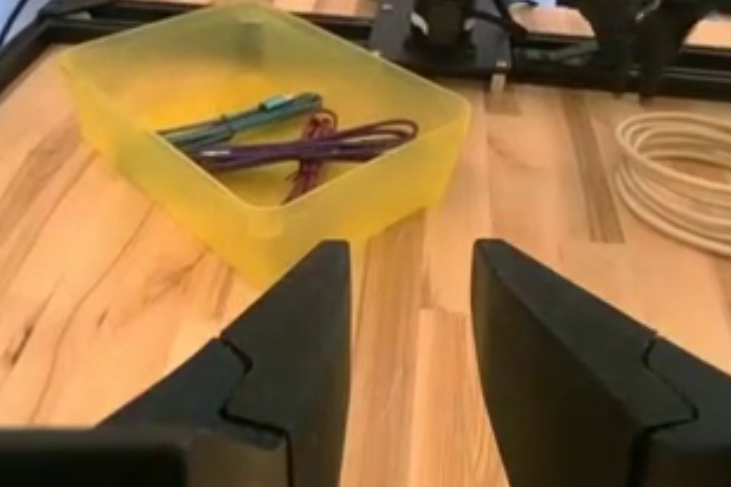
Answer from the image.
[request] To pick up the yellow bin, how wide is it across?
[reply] 27.8 cm
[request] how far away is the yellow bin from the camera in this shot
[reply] 63.9 cm
